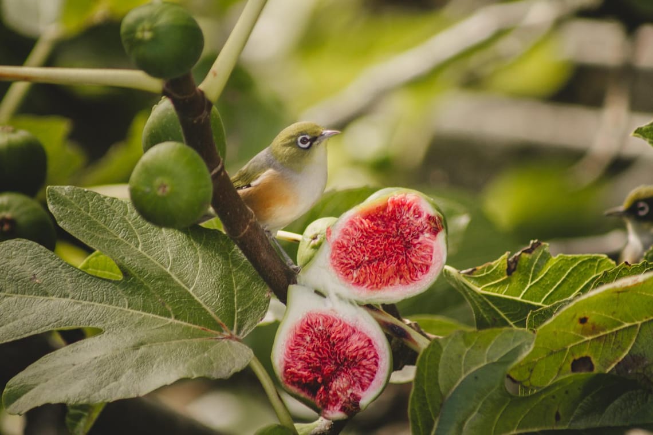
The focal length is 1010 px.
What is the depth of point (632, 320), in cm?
38.0
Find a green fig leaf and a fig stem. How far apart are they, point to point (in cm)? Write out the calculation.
Green fig leaf: pixel (525, 283), depth ≈ 41.9 cm
Fig stem: pixel (224, 186), depth ≈ 36.4 cm
Difference across the image ≈ 12.5 cm
Depth difference = 41.9 - 36.4 = 5.5 cm
Total distance = √(difference across the image² + depth difference²) = √(12.5² + 5.5²) = 13.7 cm
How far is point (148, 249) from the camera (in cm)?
42.0
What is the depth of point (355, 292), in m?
0.405
